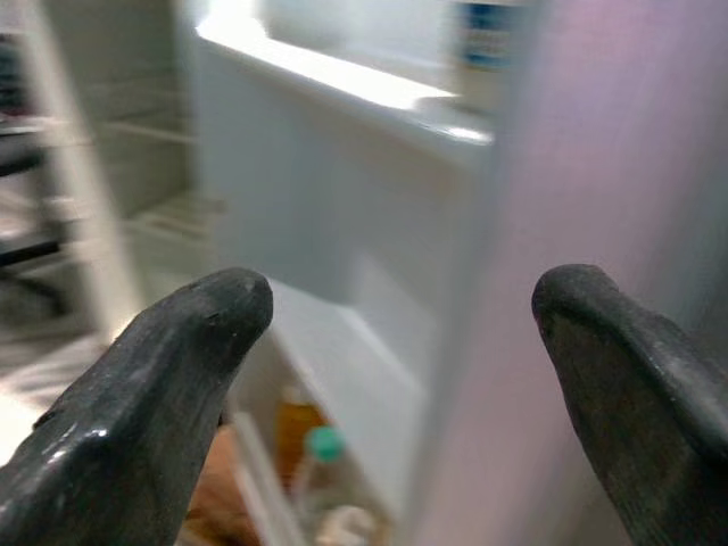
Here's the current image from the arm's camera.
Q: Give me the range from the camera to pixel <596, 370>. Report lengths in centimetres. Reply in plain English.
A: Roughly 7.8 centimeters.
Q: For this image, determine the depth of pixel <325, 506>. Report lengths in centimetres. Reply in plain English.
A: I'd say 42.7 centimeters.
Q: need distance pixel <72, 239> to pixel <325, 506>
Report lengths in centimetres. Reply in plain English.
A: The distance is about 65.7 centimeters.
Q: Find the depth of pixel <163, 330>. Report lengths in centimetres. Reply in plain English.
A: Roughly 6.8 centimeters from the viewpoint.
